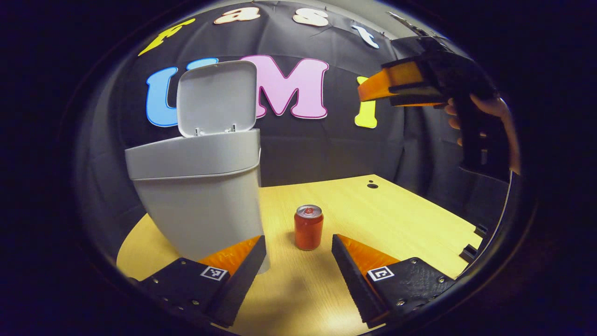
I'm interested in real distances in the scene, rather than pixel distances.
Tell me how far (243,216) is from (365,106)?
0.707 m

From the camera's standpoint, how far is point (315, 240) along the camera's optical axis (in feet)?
1.001

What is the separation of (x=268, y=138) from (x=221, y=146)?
435 mm

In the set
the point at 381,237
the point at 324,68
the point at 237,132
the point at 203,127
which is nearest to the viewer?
the point at 237,132

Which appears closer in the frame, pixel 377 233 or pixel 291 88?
pixel 377 233

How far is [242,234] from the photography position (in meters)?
0.179

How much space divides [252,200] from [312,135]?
477 millimetres

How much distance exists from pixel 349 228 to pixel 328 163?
370 millimetres

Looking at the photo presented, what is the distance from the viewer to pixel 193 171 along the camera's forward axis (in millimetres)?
128

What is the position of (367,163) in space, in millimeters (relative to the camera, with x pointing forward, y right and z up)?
(747, 369, 60)

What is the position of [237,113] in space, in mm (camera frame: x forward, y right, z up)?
(287, -138, 151)

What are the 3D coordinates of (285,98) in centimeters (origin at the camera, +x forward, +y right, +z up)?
(49.0, -5.0, 31.7)

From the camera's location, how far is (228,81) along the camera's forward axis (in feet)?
0.813

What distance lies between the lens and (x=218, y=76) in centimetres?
23.4

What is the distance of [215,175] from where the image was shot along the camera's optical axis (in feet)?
0.450

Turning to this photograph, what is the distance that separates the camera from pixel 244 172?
0.156m

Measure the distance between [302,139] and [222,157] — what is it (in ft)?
1.580

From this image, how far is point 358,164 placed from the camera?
732mm

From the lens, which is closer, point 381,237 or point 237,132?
point 237,132

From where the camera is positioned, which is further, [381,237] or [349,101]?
[349,101]

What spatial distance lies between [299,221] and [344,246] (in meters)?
0.186

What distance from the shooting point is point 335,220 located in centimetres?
42.9

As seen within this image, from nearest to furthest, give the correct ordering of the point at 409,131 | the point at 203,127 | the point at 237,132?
the point at 237,132 → the point at 203,127 → the point at 409,131
